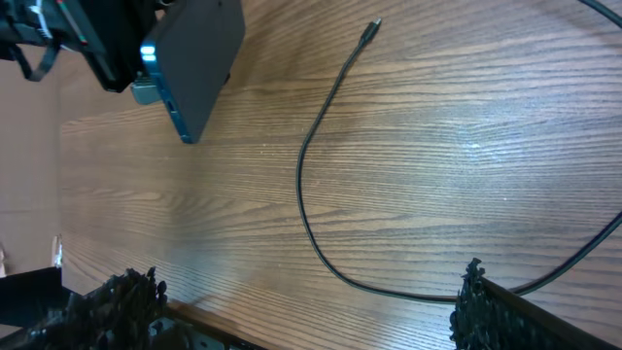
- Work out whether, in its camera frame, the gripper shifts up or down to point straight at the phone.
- Direction: up.
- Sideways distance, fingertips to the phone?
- Around 0.078 metres left.
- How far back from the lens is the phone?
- About 0.205 metres.
